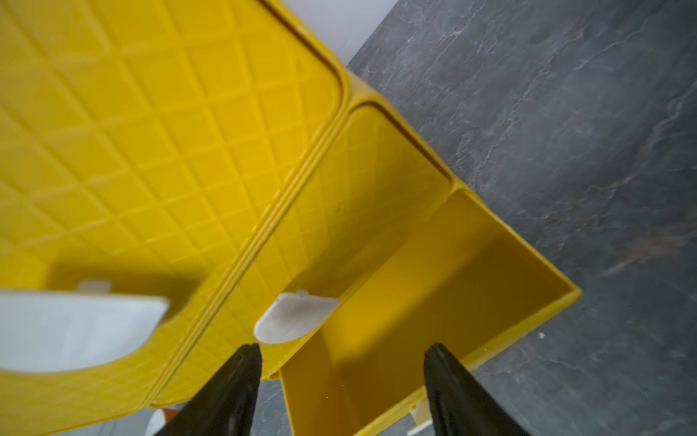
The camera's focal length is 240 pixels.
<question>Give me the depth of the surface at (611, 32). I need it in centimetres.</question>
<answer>Somewhere near 14.8 centimetres.</answer>
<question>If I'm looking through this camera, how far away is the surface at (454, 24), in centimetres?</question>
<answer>23.0 centimetres or so.</answer>
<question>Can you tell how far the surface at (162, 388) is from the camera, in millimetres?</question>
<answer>Looks like 123 millimetres.</answer>
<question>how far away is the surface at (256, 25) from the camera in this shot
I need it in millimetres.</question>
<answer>Approximately 46 millimetres.</answer>
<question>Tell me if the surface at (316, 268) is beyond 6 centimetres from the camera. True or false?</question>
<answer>true</answer>
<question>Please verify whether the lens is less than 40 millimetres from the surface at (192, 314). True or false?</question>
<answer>false</answer>
